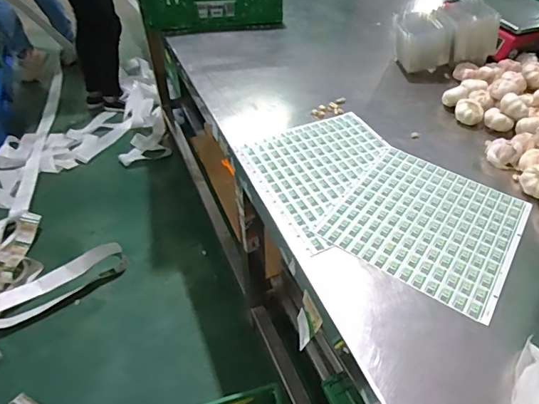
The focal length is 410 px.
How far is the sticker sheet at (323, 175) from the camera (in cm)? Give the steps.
Opposite edges: (246, 143), (327, 249)
Real span ≈ 24.4 cm
Span in the image = √((327 − 246)² + (249 − 143)²) = 133 px
Depth = focal length × real span ÷ span in the image = 410 × 24.4 ÷ 133 = 75.2 cm
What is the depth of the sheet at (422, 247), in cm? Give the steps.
Opposite edges: (325, 218), (496, 304)
Real span ≈ 31.5 cm
Span in the image = √((496 − 325)² + (304 − 218)²) = 191 px
Depth = focal length × real span ÷ span in the image = 410 × 31.5 ÷ 191 = 67.6 cm
